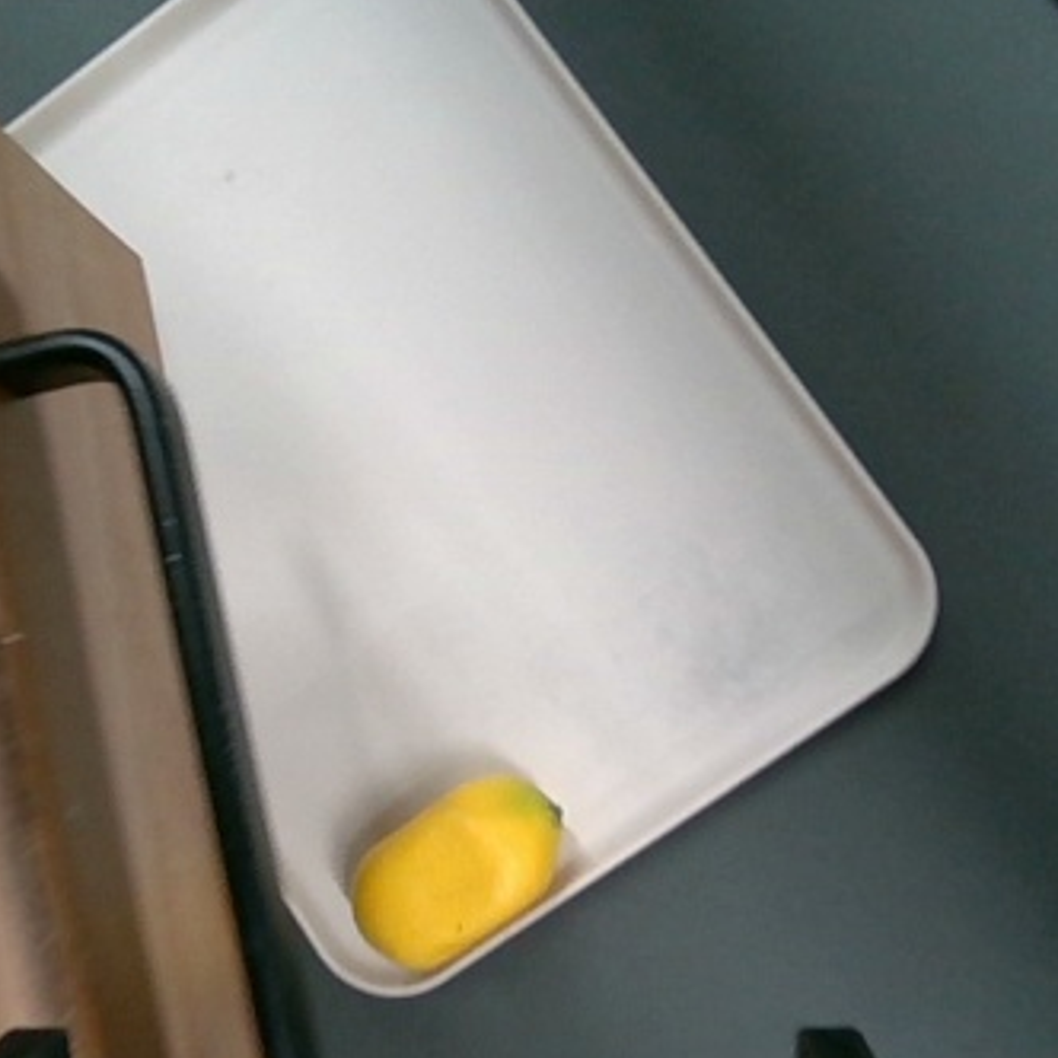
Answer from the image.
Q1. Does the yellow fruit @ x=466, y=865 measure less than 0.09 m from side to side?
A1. yep

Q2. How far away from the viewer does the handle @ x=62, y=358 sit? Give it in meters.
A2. 0.207 m or so.

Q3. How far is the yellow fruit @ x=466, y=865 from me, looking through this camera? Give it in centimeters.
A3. Depth: 43.0 cm.

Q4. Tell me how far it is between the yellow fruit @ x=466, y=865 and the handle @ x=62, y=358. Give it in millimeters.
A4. Somewhere around 264 mm.

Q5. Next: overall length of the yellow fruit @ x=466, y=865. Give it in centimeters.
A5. I'd say 8.2 cm.

